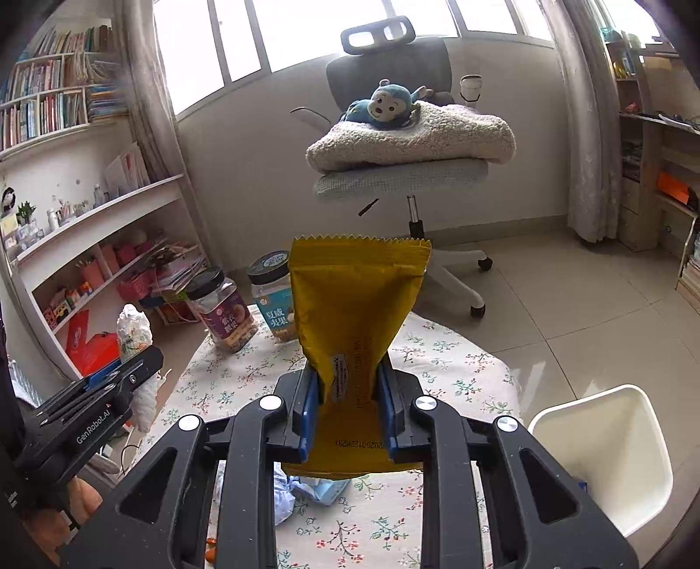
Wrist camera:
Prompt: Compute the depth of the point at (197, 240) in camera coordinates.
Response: about 1298 mm

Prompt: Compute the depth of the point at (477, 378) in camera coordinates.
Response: about 340 mm

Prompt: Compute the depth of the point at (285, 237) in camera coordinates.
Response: about 1383 mm

